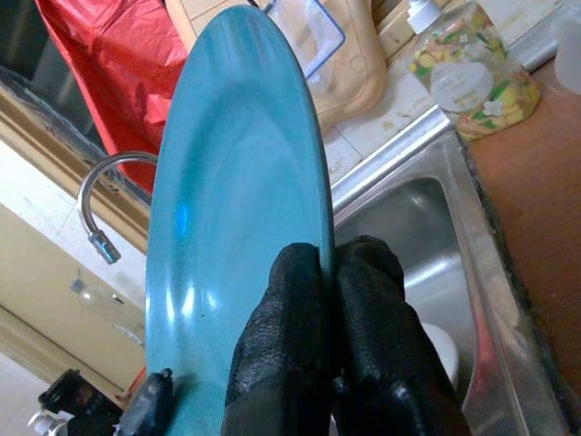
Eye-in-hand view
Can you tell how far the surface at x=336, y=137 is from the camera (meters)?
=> Roughly 0.57 metres
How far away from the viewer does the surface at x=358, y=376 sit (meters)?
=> Roughly 0.06 metres
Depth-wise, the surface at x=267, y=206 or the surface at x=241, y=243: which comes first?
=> The surface at x=267, y=206
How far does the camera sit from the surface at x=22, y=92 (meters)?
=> Roughly 0.77 metres
